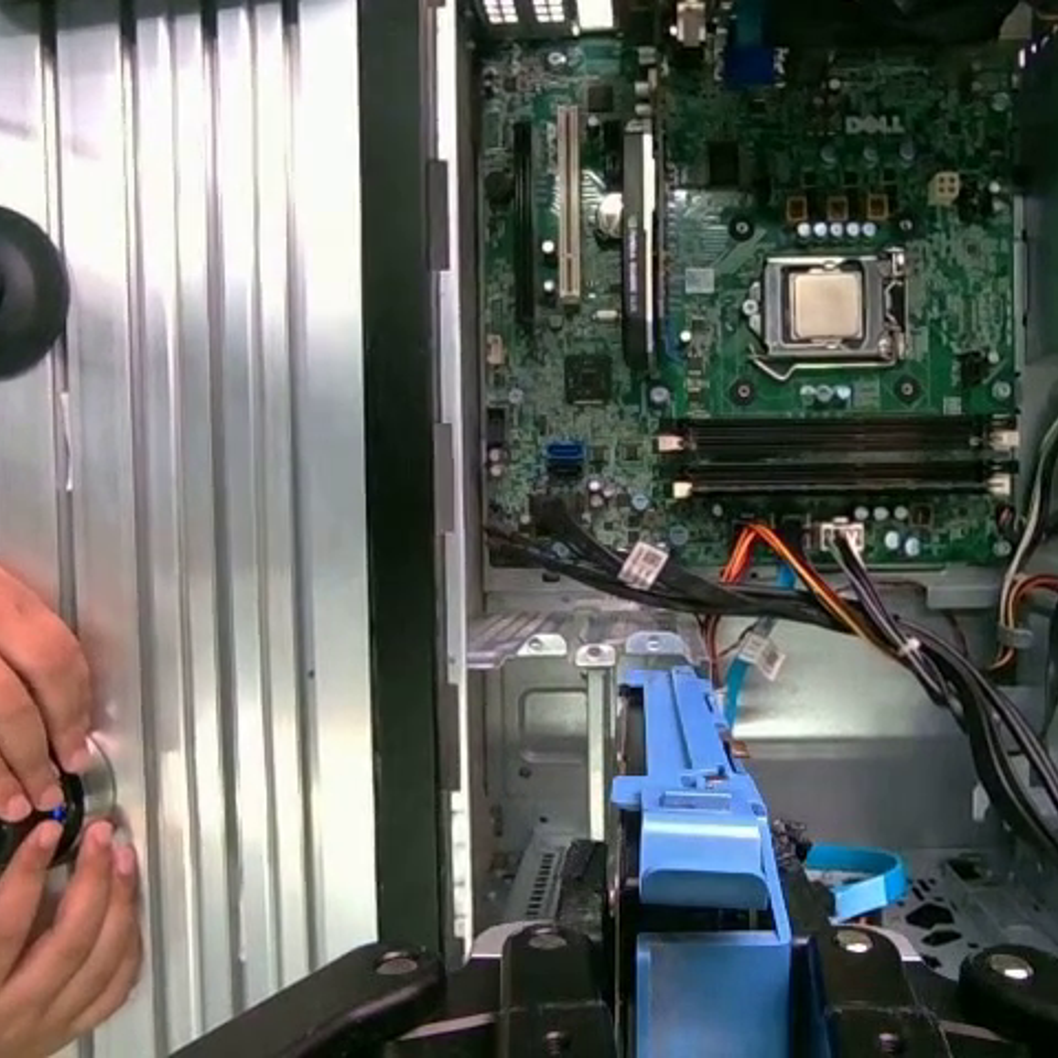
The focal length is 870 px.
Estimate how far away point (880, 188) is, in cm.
39.7
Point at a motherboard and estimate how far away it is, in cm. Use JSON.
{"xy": [750, 254], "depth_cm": 39.9}
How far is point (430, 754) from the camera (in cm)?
25.2
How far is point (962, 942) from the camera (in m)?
0.353
